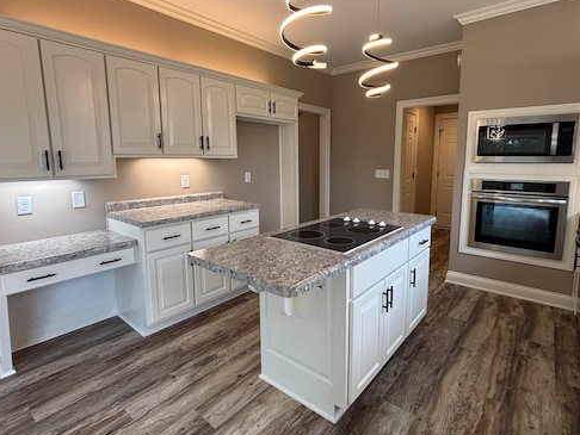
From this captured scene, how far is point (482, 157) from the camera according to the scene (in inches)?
118

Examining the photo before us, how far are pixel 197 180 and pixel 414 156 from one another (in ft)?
12.3

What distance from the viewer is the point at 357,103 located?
4.63 m

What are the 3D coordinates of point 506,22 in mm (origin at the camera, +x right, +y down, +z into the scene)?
(2028, -1830, 2736)

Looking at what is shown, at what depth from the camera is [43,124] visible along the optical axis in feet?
7.20

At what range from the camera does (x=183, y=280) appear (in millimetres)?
2789

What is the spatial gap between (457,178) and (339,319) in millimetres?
2414

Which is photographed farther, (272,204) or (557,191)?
(272,204)

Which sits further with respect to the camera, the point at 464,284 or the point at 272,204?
the point at 272,204

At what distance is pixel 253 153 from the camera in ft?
12.8

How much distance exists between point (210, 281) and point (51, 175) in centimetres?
144

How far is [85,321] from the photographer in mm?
2857

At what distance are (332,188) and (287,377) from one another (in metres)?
3.53

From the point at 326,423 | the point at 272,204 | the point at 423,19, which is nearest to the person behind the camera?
the point at 326,423

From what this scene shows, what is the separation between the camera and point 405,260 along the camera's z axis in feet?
7.07

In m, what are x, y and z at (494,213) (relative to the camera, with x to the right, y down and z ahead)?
(2.06, -0.04, 3.03)

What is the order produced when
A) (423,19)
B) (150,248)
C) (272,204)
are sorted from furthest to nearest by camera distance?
(272,204) > (423,19) > (150,248)

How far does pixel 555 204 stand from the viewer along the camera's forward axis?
2.67 meters

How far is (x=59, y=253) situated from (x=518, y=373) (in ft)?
10.3

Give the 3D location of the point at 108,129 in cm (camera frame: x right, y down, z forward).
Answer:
(-135, -67, 246)

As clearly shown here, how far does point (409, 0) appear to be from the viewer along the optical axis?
2.70 metres

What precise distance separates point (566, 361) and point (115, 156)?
3587mm
